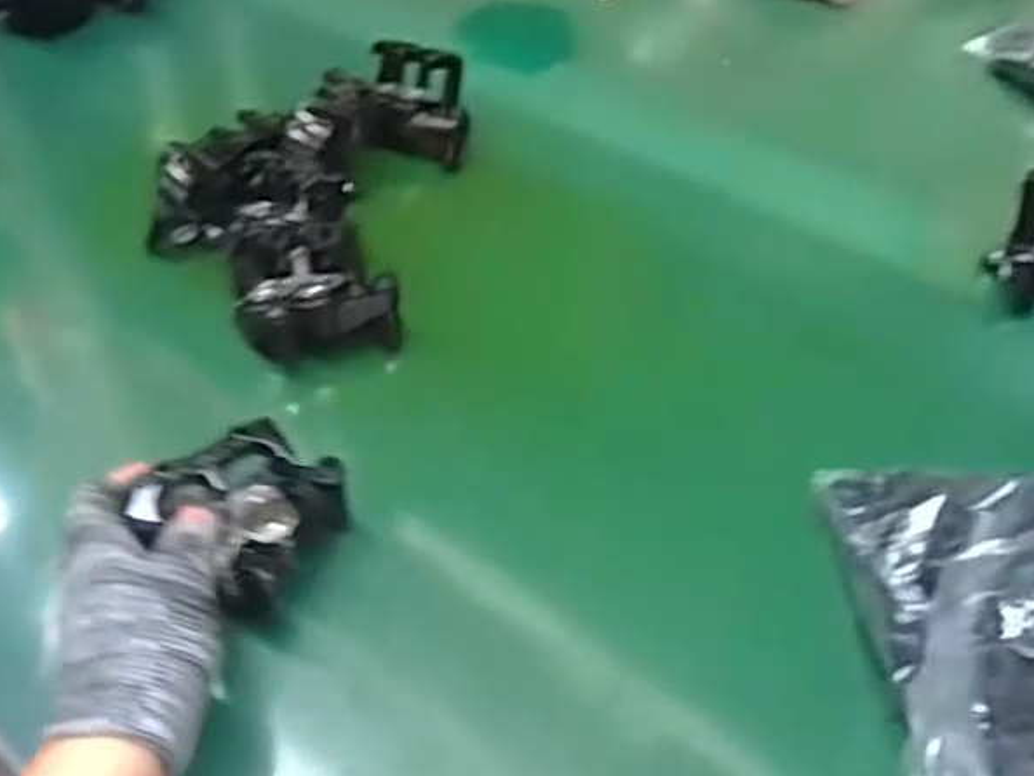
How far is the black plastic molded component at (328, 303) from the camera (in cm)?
62.0
